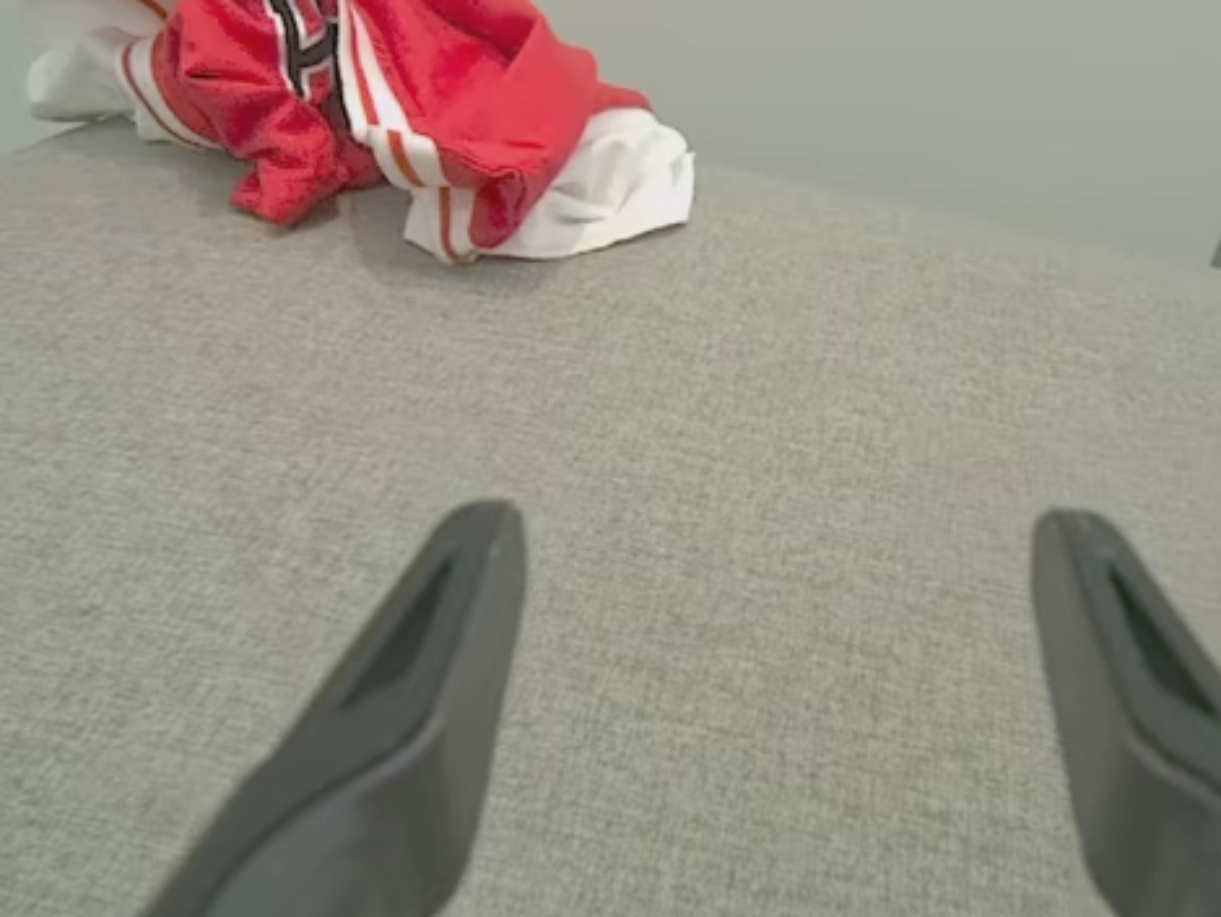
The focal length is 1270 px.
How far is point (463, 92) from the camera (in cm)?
38.3
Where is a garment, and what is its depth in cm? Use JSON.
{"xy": [292, 48], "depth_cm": 38.3}
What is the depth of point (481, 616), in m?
0.094
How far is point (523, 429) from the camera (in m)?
0.305
